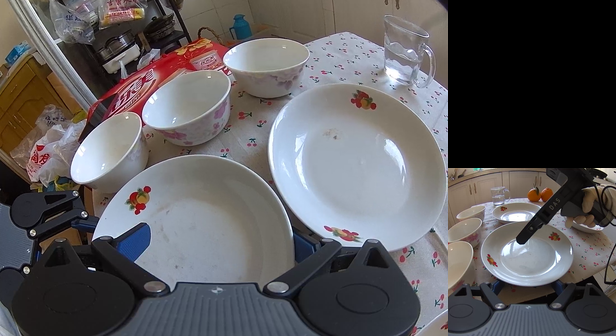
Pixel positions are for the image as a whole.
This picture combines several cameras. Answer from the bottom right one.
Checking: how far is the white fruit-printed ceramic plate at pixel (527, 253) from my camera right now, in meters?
about 0.20 m

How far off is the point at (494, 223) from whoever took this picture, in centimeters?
about 30 cm

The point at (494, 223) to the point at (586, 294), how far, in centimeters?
about 32 cm

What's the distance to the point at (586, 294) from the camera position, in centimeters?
about 7 cm

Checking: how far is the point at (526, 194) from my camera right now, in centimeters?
about 112 cm

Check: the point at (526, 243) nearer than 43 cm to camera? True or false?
true

